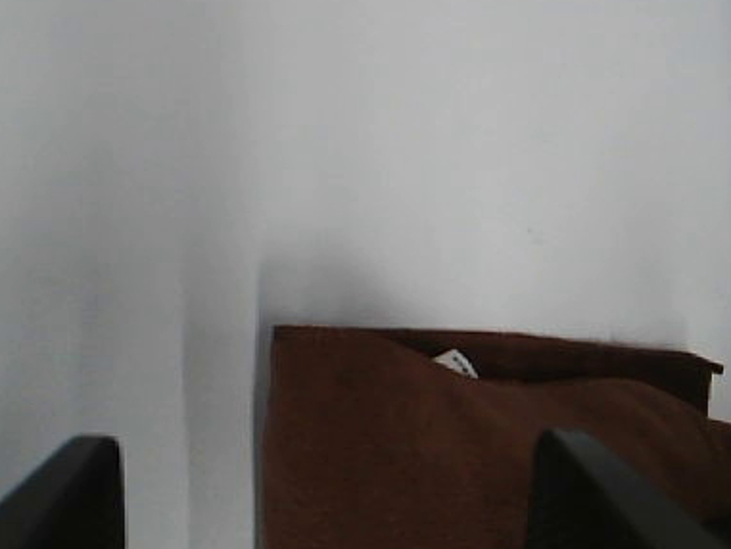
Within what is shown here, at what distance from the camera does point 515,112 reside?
1.103ft

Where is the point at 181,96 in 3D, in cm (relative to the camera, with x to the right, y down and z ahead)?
(-5.7, -5.5, 29.2)

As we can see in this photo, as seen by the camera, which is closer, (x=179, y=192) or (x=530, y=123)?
(x=179, y=192)

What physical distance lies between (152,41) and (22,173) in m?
0.058

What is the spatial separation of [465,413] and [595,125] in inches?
5.15

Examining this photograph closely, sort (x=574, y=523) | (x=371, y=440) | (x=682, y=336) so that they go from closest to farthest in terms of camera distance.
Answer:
(x=574, y=523) < (x=371, y=440) < (x=682, y=336)

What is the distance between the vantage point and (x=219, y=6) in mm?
300

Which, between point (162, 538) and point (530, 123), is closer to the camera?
point (162, 538)

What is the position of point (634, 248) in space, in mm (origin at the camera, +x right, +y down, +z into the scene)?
(97, -9, 348)

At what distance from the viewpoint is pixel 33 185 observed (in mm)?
272

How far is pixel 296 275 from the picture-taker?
0.298 metres

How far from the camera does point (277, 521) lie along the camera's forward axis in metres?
0.255

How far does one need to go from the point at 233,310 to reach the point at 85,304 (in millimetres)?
44

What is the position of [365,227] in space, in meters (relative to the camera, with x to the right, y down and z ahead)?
(0.000, -0.015, 0.309)

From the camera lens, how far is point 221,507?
28.1 centimetres

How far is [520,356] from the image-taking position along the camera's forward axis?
31.1 centimetres

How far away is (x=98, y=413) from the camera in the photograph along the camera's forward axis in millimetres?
271

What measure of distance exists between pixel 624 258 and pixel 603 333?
2.9 centimetres

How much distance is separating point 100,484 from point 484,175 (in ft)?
0.788

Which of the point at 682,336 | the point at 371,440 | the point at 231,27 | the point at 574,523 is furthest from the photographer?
the point at 682,336

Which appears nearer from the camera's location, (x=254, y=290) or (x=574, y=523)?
(x=574, y=523)

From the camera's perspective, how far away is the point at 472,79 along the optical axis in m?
0.332

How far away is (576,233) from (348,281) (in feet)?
0.292
